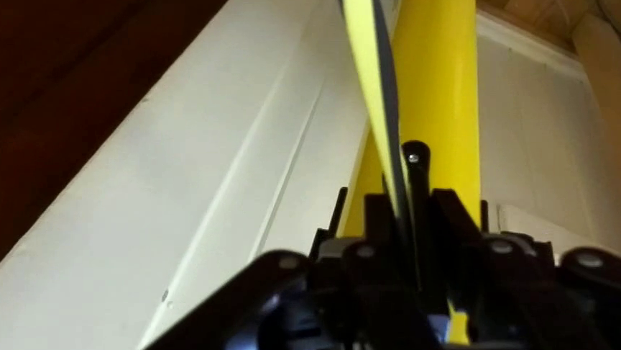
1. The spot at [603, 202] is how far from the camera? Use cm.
about 77.3 cm
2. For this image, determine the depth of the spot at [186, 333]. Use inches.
about 3.8 in
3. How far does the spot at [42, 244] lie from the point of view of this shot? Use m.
about 0.400 m
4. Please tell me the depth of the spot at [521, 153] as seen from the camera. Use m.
about 0.789 m
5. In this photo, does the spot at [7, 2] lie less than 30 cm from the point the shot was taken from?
no
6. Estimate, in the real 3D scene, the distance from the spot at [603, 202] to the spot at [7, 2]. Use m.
about 0.850 m
